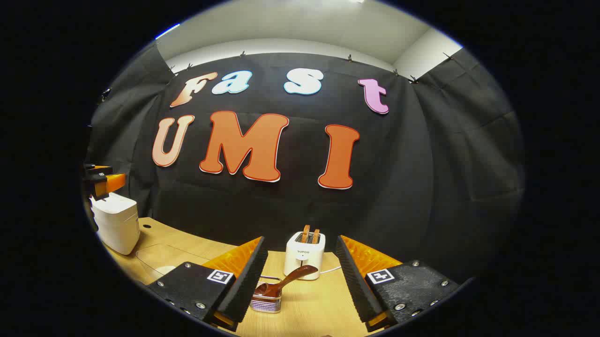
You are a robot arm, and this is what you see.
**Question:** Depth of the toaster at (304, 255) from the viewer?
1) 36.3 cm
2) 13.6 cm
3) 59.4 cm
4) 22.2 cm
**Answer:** 1

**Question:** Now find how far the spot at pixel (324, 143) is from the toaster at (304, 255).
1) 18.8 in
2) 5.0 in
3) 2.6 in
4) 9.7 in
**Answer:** 1

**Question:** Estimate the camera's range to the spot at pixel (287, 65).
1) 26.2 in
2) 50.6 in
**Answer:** 1

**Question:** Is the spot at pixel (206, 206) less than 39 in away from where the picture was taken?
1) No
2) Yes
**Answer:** 2

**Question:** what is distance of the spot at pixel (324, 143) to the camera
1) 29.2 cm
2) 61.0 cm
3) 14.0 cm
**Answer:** 2

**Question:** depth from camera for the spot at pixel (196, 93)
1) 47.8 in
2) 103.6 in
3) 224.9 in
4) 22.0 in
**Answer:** 4

